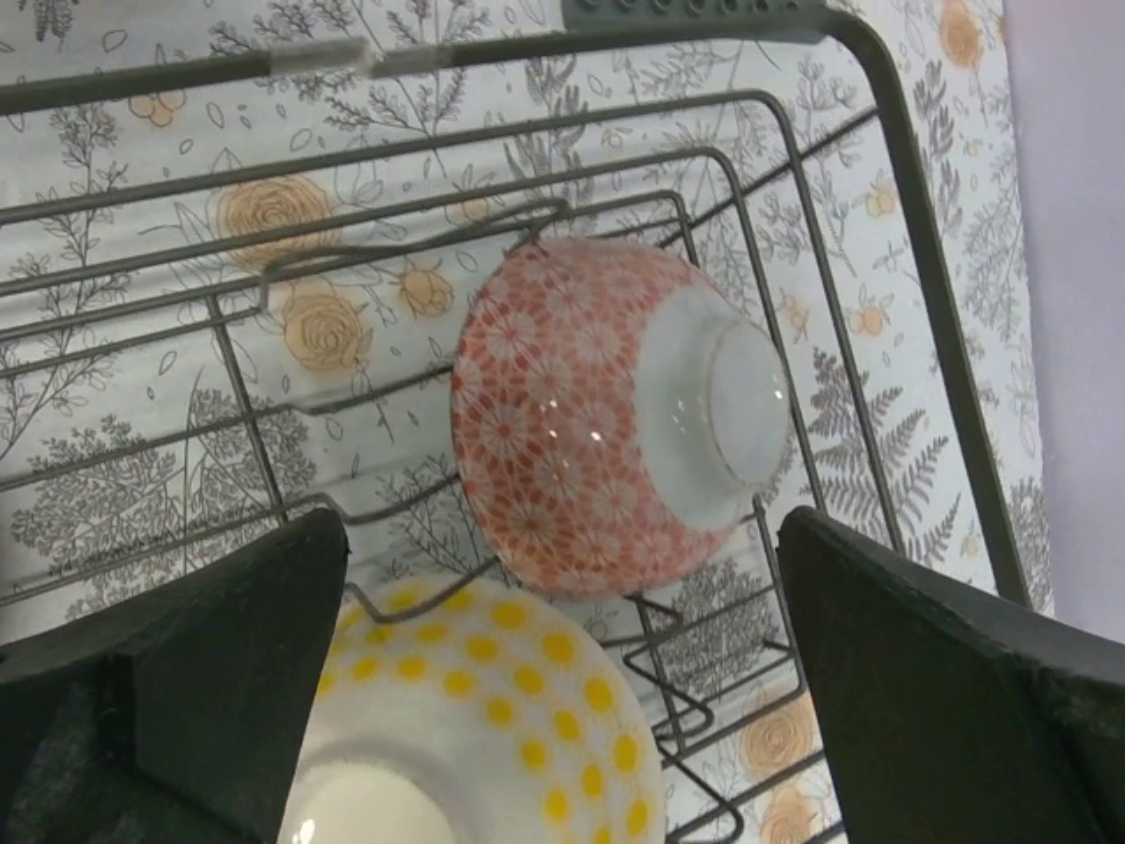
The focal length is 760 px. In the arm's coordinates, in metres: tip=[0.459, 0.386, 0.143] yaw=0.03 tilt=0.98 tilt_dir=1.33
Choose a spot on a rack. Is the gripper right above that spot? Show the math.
Rack: at (549, 206)
Going straight down, the gripper lands at: (480, 510)
Offset right in the picture ≈ 0.048 m
Offset up in the picture ≈ 0.114 m
Picture right, in the arm's axes = (cos(yaw), sin(yaw)) = (cos(0.03), sin(0.03)) = (1.000, 0.030)
Picture up, in the arm's axes = (-sin(yaw), cos(yaw)) = (-0.030, 1.000)
Move = offset right · picture right + offset up · picture up = 0.048 · (1.000, 0.030) + 0.114 · (-0.030, 1.000) = (0.045, 0.115) m
New position = tip + move = (0.459, 0.386) + (0.045, 0.115) = (0.504, 0.501) m
Distance to move = √(0.045² + 0.115²) = 0.123 m
Lined up (within 0.02 m)? 0.123 ≥ 0.02, so no
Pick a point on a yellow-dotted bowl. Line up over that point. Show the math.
Yellow-dotted bowl: at (477, 739)
Going straight down, the gripper lands at: (480, 510)
Offset right in the picture ≈ -0.008 m
Offset up in the picture ≈ -0.052 m
Picture right, in the arm's axes = (cos(yaw), sin(yaw)) = (cos(0.03), sin(0.03)) = (1.000, 0.030)
Picture up, in the arm's axes = (-sin(yaw), cos(yaw)) = (-0.030, 1.000)
Move = offset right · picture right + offset up · picture up = -0.008 · (1.000, 0.030) + (-0.052) · (-0.030, 1.000) = (-0.006, -0.052) m
New position = tip + move = (0.459, 0.386) + (-0.006, -0.052) = (0.453, 0.334) m
Distance to move = √((-0.006)² + (-0.052)²) = 0.052 m
Lined up before moving (within 0.02 m)? 0.052 ≥ 0.02, so no
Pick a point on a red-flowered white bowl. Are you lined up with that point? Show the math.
Red-flowered white bowl: at (621, 408)
Going straight down, the gripper lands at: (480, 510)
Offset right in the picture ≈ 0.030 m
Offset up in the picture ≈ 0.026 m
Picture right, in the arm's axes = (cos(yaw), sin(yaw)) = (cos(0.03), sin(0.03)) = (1.000, 0.030)
Picture up, in the arm's axes = (-sin(yaw), cos(yaw)) = (-0.030, 1.000)
Move = offset right · picture right + offset up · picture up = 0.030 · (1.000, 0.030) + 0.026 · (-0.030, 1.000) = (0.029, 0.027) m
New position = tip + move = (0.459, 0.386) + (0.029, 0.027) = (0.488, 0.413) m
Distance to move = √(0.029² + 0.027²) = 0.040 m
Lined up (within 0.02 m)? 0.040 ≥ 0.02, so no
